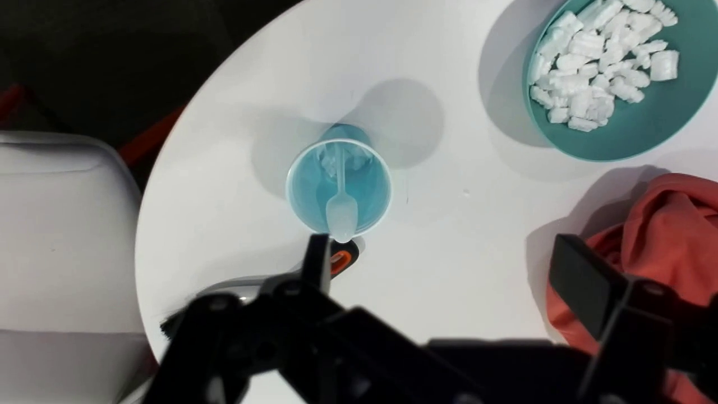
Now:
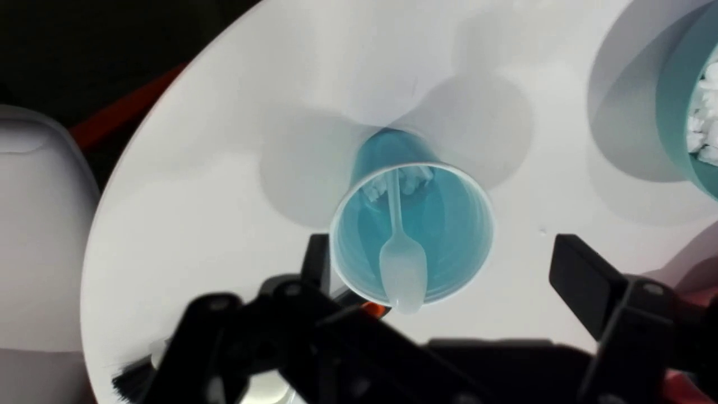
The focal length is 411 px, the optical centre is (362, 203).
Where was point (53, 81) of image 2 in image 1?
[101, 115]
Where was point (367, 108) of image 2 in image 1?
[321, 110]
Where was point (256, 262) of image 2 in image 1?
[255, 229]
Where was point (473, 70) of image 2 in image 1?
[392, 78]
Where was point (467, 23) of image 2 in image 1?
[382, 46]
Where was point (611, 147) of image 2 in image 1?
[504, 125]
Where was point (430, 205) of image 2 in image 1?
[371, 176]
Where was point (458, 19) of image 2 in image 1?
[375, 44]
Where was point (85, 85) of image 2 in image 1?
[126, 116]
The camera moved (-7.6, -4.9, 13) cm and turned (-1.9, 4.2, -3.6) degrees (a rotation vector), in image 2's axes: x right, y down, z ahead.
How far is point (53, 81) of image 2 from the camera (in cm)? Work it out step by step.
Match in image 1: (101, 115)
Lens distortion: small
Corrected for the turn = (101, 115) rotated by (1.9, -4.2, 3.6) degrees = (61, 77)
Shift in x = 61 - 53 = 8 px, too small to triangulate
Depth ≈ 97.3 cm
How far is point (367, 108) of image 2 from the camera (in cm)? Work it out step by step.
Match in image 1: (321, 110)
Lens distortion: small
Corrected for the turn = (321, 110) rotated by (1.9, -4.2, 3.6) degrees = (296, 91)
Shift in x = 296 - 367 = -71 px
Pixels from centre = 296 - 362 = -66 px
Depth = (focal length · move right - pixels from centre · move ahead) / shift = (411 · (-7.6) - (-66) · 13) / (-71) = (-3123.6 - (-858)) / (-71) = -2265.6 / (-71) = 31.9 cm
